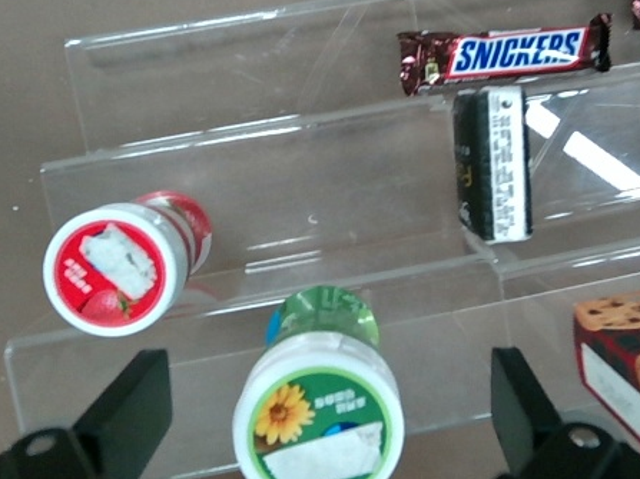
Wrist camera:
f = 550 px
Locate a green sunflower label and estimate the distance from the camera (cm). column 320, row 423, 17.3 cm
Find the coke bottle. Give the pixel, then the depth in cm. can't see any coke bottle
